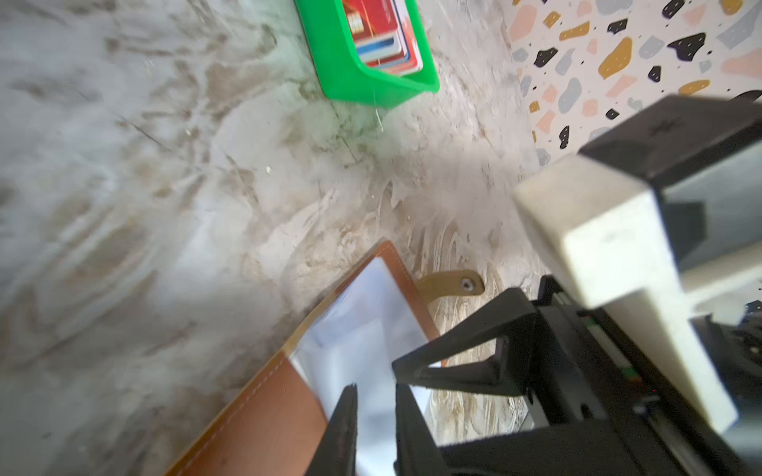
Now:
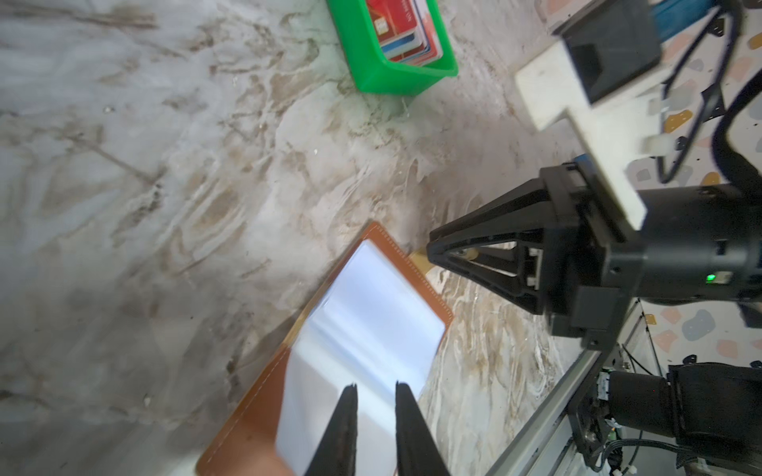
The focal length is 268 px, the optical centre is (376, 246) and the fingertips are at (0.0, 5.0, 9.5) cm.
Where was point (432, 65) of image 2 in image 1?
[412, 76]
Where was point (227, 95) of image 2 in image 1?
[135, 85]
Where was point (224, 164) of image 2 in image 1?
[125, 184]
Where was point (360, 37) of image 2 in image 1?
[331, 34]
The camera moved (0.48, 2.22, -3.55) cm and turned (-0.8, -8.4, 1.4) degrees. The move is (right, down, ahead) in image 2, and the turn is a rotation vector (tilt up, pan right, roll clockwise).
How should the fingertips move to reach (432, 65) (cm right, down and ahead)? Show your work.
Same point in image 1: (412, 76)
Lens distortion: small
With the camera's turn undone = (412, 76) rotated by (0.8, 8.4, -1.4) degrees = (449, 64)
Shift in x = 449 - 432 = 17 px
Pixels from centre = 449 - 376 = 73 px
Depth = (focal length × move right - pixels from centre × move ahead) / shift = (268 × 0.48 - 73 × (-3.55)) / 17 = (128.64 - (-259.15)) / 17 = 387.79 / 17 = 22.8 cm
Right of the camera ≈ 4.8 cm
Down from the camera ≈ -14.5 cm
Offset = (right, down, depth) - fingertips = (4.8, -14.5, 22.8) - (0.0, 5.0, 9.5) = (4.8, -19.5, 13.3) cm
Would closing now pinch that exact spot? no
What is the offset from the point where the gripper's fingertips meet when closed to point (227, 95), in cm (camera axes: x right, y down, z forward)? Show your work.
Same point in image 1: (135, 85)
Lens distortion: small
With the camera's turn undone = (135, 85) rotated by (0.8, 8.4, -1.4) degrees = (193, 103)
Shift in x = 193 - 227 = -34 px
Pixels from centre = 193 - 376 = -183 px
Depth = (focal length × move right - pixels from centre × move ahead) / shift = (268 × 0.48 - (-183) × (-3.55)) / (-34) = (128.64 - 649.65) / (-34) = -521.01 / (-34) = 15.3 cm
Right of the camera ≈ -8.6 cm
Down from the camera ≈ -8.1 cm
Offset = (right, down, depth) - fingertips = (-8.6, -8.1, 15.3) - (0.0, 5.0, 9.5) = (-8.6, -13.1, 5.8) cm
Would closing now pinch that exact spot? no
